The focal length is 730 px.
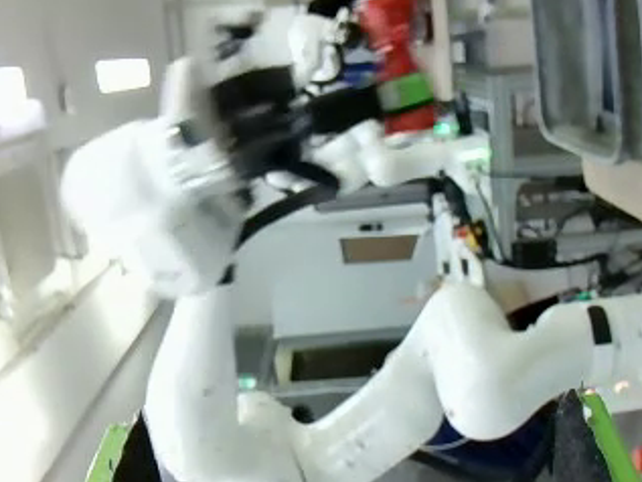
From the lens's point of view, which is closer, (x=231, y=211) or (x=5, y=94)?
(x=231, y=211)

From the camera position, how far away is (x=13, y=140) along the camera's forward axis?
281.6 cm

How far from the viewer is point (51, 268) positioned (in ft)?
9.98

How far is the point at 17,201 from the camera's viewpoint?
2.82 metres

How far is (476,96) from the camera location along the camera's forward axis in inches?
87.88

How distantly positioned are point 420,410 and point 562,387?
7.01 inches

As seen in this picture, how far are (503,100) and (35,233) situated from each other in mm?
1929

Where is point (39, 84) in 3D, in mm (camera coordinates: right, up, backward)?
(-1239, 685, -3067)

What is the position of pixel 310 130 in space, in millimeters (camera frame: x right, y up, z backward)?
(-8, 89, -597)

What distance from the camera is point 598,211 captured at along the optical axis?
2422 mm

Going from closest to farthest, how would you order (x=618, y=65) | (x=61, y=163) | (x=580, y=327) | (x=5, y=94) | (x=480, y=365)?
1. (x=618, y=65)
2. (x=480, y=365)
3. (x=580, y=327)
4. (x=5, y=94)
5. (x=61, y=163)

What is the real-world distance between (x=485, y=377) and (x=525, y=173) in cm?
153.3

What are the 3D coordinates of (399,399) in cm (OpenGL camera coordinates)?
(9.1, -18.4, -84.6)

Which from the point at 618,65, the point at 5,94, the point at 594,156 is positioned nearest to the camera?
the point at 618,65

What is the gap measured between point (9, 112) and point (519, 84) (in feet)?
6.43

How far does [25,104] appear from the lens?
2.93 metres

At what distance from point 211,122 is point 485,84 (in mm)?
1708

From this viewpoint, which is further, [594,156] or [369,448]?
[369,448]

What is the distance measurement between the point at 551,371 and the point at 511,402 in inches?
2.90

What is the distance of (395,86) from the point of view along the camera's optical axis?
0.57 meters

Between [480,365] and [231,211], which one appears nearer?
[231,211]

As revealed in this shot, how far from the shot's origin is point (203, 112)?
1.990 feet

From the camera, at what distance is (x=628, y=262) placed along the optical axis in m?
2.50
